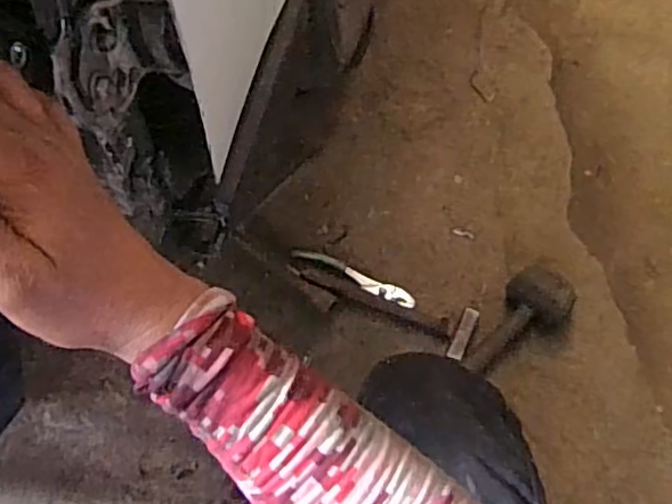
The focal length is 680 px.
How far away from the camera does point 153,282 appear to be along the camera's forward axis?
0.981 ft

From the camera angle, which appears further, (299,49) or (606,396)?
(299,49)

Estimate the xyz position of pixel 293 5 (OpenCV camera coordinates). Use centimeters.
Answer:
(-4.3, -25.4, 71.0)

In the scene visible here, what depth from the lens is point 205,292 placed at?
316 mm

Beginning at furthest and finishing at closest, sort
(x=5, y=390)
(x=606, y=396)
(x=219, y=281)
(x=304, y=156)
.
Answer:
(x=304, y=156)
(x=219, y=281)
(x=606, y=396)
(x=5, y=390)

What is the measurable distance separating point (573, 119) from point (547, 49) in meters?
0.169

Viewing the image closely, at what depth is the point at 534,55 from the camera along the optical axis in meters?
1.261

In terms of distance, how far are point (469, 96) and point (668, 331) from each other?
511 mm

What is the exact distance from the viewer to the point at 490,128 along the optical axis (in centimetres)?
115.6

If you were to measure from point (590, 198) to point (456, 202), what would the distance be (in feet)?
0.732

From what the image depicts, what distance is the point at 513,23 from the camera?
1.301 metres

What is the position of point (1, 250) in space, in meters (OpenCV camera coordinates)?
(-0.125, -0.001, 0.255)

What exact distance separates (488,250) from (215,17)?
2.168ft

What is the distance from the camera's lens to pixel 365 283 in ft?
3.313

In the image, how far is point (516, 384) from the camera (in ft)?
3.082

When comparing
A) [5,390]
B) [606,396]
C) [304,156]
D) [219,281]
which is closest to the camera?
[5,390]

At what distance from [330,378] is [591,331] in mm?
378

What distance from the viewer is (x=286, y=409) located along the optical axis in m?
0.310

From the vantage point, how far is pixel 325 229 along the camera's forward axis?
3.489 feet

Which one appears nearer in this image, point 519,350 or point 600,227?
point 519,350

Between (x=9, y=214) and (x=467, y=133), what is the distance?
3.194 ft

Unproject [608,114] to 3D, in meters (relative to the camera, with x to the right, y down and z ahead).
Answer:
(0.475, -0.239, 1.188)
